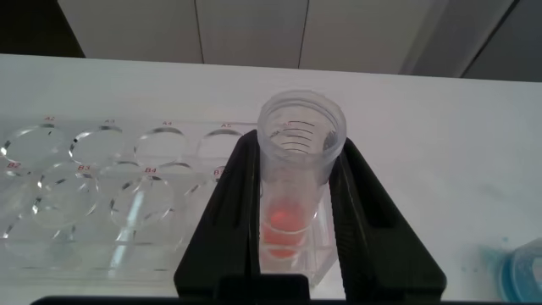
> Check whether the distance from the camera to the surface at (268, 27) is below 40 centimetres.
No
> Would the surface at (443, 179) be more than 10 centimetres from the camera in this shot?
Yes
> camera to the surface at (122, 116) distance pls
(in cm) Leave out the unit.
26.6
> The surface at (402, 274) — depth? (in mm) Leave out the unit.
65
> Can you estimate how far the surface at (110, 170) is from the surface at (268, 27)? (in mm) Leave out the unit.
971
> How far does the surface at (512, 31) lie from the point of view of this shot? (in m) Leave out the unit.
1.087
